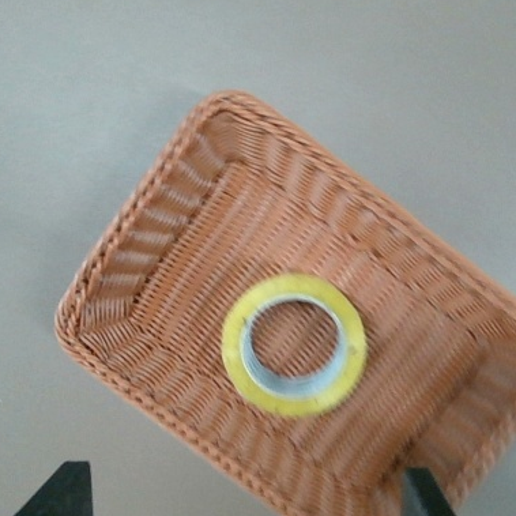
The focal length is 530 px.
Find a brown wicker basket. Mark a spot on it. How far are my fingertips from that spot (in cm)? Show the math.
Where the fingertips would meet: at (247, 495), depth ~ 16.4 cm
Brown wicker basket: at (241, 202), depth ~ 45.2 cm
Ahead = object depth - fingertip depth = 45.2 - 16.4 = 28.8 cm
Right of the fingertips ~ -2.3 cm
Down from the fingertips ~ -14.2 cm
Straight-line distance = sqrt(ahead**2 + right**2 + down**2) = sqrt(28.8**2 + (-2.3)**2 + (-14.2)**2) = 32.2 cm
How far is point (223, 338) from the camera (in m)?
0.414
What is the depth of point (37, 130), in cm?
45.7
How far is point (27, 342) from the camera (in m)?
0.477
